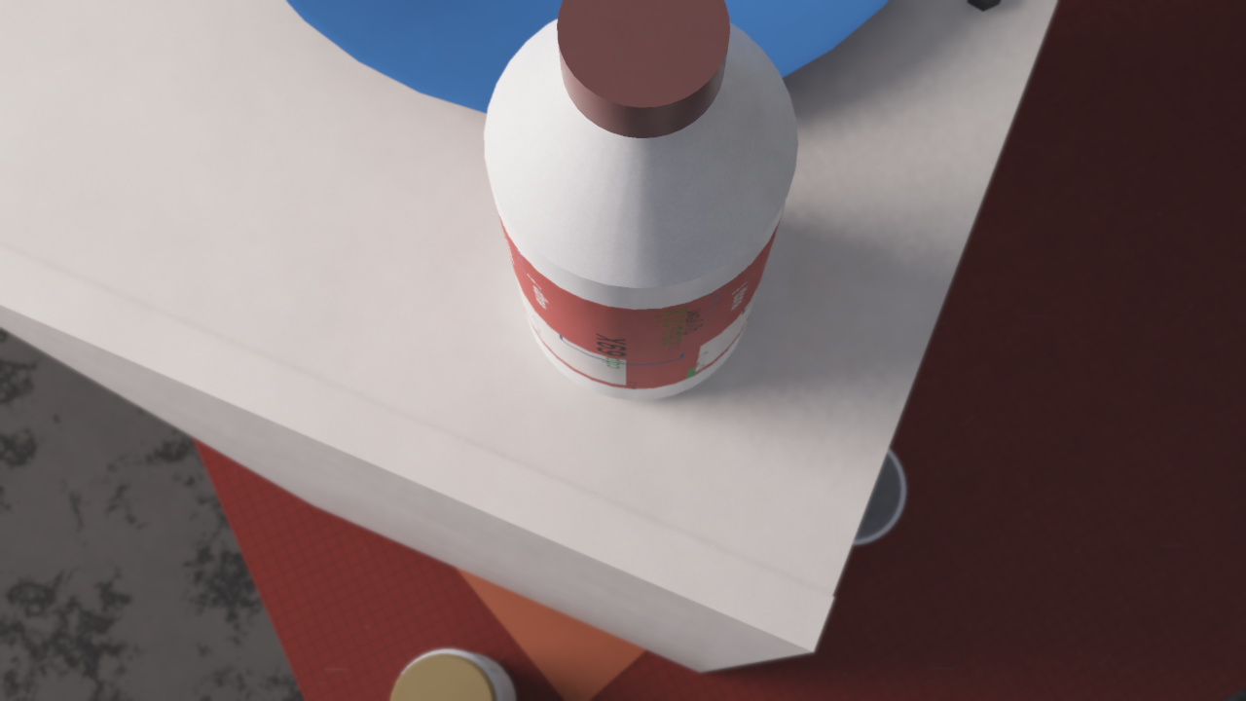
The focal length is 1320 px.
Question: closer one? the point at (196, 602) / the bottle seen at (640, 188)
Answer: bottle seen at (640, 188)

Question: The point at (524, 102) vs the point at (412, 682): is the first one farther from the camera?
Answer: no

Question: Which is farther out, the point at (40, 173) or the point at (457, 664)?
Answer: point at (457, 664)

